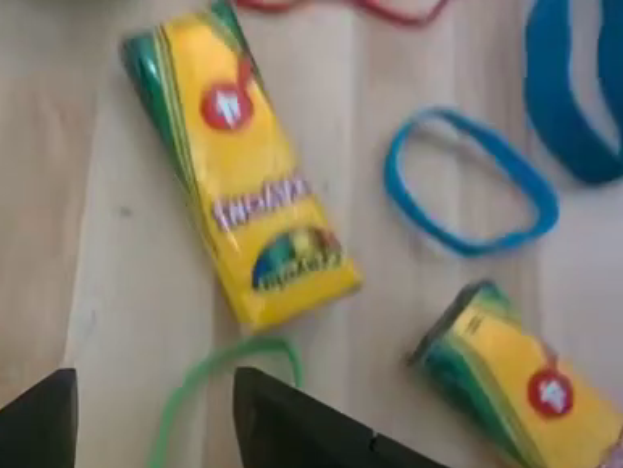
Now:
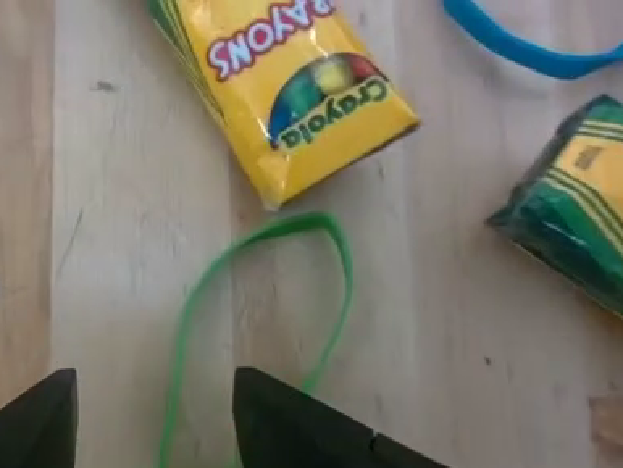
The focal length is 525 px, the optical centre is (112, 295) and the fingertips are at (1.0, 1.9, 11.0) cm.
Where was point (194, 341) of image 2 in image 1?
[174, 432]
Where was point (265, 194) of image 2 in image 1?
[243, 321]
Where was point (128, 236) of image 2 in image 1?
[130, 337]
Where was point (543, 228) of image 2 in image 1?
[440, 373]
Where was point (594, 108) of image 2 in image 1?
[481, 290]
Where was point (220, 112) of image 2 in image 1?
[215, 252]
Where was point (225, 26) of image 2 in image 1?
[228, 190]
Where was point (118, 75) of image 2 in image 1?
[137, 204]
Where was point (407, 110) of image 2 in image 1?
[354, 274]
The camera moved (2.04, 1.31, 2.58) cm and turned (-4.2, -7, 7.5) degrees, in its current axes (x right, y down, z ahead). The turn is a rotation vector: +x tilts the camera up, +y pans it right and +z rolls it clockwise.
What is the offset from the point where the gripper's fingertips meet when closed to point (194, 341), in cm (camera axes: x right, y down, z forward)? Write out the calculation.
In image 1: (174, 432)
Lens distortion: small
With the camera's turn undone = (174, 432) rotated by (4.2, 7, -7.5) degrees = (254, 381)
Disparity in x = 254 - 194 = 60 px
Pixels from centre = 254 - 112 = 142 px
Depth = (focal length · move right - pixels from centre · move ahead) / disparity = (525 · 2.04 - 142 · 2.58) / 60 = (1071 - 366.36) / 60 = 704.64 / 60 = 11.7 cm
Right of the camera = (x - centre x) · depth / focal length = (194 - 112) · 11.7 / 525 = 1.8 cm
Down from the camera = (y - centre y) · depth / focal length = (341 - 295) · 11.7 / 525 = 1.0 cm
From the fingertips = (right, down, depth) - fingertips = (1.8, 1.0, 11.7) - (1.0, 1.9, 11.0) = (0.8, -0.9, 0.7) cm
Between the fingers? maybe
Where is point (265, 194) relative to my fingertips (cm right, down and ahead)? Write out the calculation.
In image 1: (243, 321)
Lens distortion: small
With the camera's turn undone = (243, 321) rotated by (4.2, 7, -7.5) degrees = (313, 260)
Disparity in y = 260 - 194 = 66 px
Pixels from centre = 260 - 295 = -35 px
Depth = (focal length · move down - pixels from centre · move ahead) / disparity = (525 · 1.31 - (-35) · 2.58) / 66 = (687.75 - (-90.3)) / 66 = 778.05 / 66 = 11.8 cm
Right of the camera = (x - centre x) · depth / focal length = (265 - 112) · 11.8 / 525 = 3.4 cm
Down from the camera = (y - centre y) · depth / focal length = (194 - 295) · 11.8 / 525 = -2.3 cm
From the fingertips = (right, down, depth) - fingertips = (3.4, -2.3, 11.8) - (1.0, 1.9, 11.0) = (2.4, -4.2, 0.8) cm
Between the fingers? no
